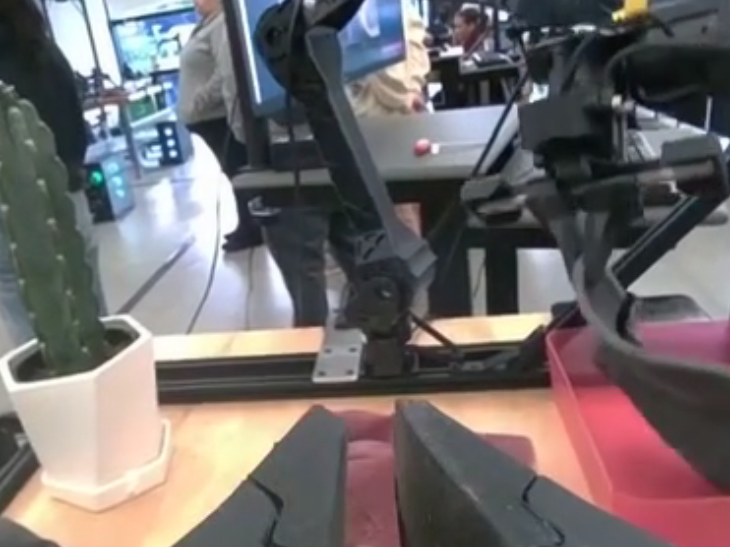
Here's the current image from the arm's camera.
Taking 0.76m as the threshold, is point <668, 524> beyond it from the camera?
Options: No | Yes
No
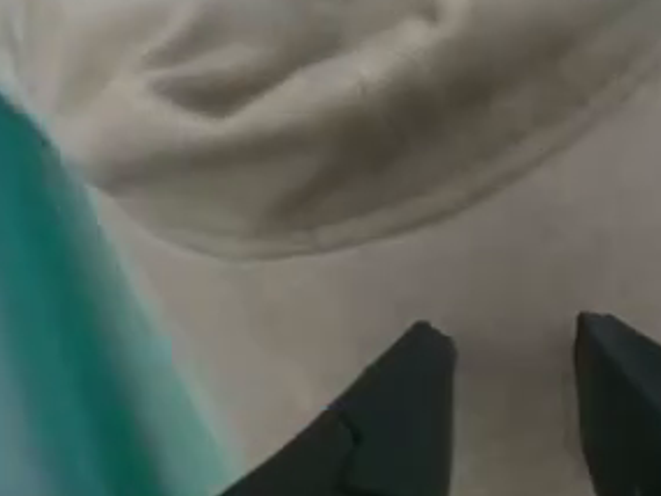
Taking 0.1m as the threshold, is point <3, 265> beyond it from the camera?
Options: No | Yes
Yes
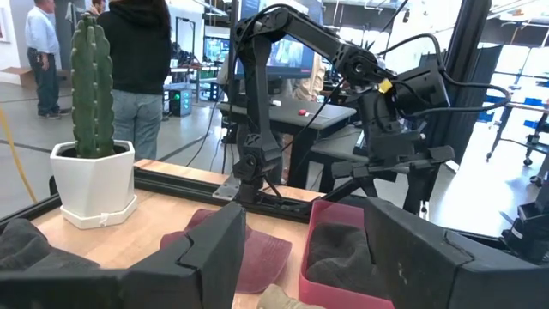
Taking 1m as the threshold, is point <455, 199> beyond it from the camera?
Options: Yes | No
Yes
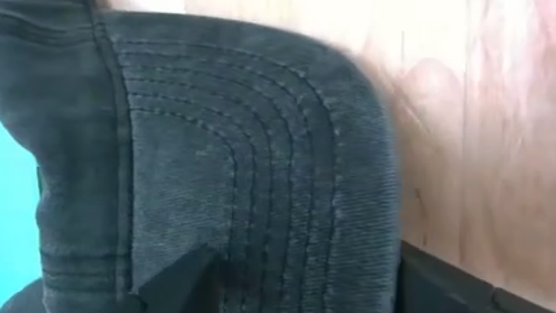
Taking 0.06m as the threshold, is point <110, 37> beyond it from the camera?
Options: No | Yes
Yes
